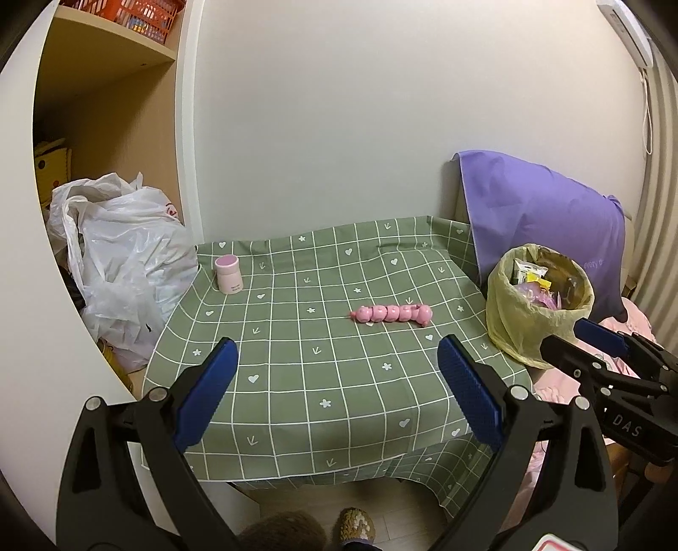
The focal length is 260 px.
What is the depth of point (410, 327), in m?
0.445
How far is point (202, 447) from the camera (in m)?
0.247
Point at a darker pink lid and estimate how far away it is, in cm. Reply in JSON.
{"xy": [226, 260], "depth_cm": 48.4}
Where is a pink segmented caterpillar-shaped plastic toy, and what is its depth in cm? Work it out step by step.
Pixel: (392, 314)
Opposite edges: (355, 311), (432, 316)
Span in the image = sqrt((432 - 355)^2 + (316 - 311)^2) = 77 px
Actual span: about 13.7 cm
Distance = focal length * actual span / span in the image = 260 * 13.7 / 77 = 46.3 cm
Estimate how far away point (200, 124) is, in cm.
41.7
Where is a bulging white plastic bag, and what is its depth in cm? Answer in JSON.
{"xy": [127, 263], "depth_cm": 27.0}
